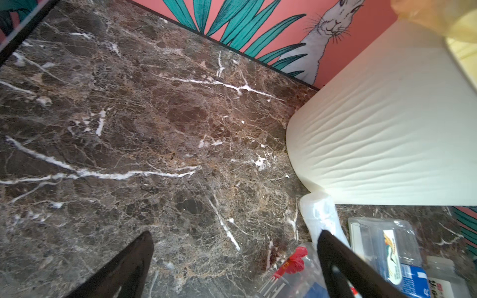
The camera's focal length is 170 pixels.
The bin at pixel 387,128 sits eight inches from the gripper's fingertips.
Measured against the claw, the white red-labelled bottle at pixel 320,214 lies right.
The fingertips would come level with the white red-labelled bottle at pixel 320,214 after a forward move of five inches.
